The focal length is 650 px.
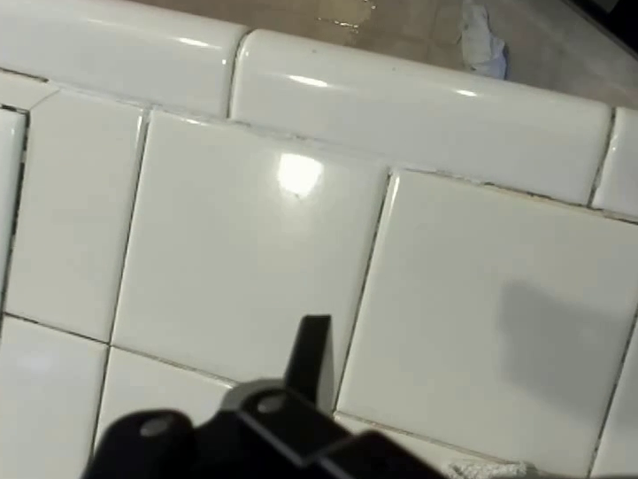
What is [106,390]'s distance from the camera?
1.054 feet

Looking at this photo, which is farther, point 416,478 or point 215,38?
point 215,38

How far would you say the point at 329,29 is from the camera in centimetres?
132.3

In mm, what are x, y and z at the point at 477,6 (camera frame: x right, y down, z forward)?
(306, -449, 1236)

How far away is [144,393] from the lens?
315 mm

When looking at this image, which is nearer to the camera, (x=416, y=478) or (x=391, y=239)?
(x=416, y=478)

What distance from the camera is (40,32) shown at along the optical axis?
313 millimetres

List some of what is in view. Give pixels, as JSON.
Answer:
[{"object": "towel", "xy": [488, 470]}]

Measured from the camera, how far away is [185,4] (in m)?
1.401

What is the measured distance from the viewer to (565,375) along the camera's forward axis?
25.7 centimetres

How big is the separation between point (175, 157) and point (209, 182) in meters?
0.020

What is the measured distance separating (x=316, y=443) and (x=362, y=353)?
18.5 cm

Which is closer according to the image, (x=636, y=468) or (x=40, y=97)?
(x=636, y=468)

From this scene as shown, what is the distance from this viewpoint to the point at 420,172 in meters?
0.268

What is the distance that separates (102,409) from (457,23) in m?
1.118

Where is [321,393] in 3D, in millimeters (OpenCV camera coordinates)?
(1, 31, 130)

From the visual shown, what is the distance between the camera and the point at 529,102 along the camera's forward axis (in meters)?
0.252

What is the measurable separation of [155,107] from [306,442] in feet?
0.754
